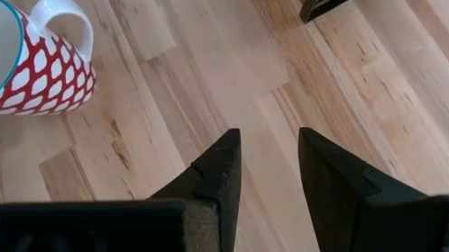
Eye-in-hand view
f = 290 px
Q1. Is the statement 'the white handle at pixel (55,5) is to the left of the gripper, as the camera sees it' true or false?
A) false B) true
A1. B) true

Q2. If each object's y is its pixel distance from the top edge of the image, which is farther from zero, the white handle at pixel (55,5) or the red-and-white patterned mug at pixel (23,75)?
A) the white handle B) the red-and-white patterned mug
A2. B) the red-and-white patterned mug

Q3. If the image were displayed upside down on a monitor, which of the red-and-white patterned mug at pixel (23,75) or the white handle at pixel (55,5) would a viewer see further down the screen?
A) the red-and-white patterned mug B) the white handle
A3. B) the white handle

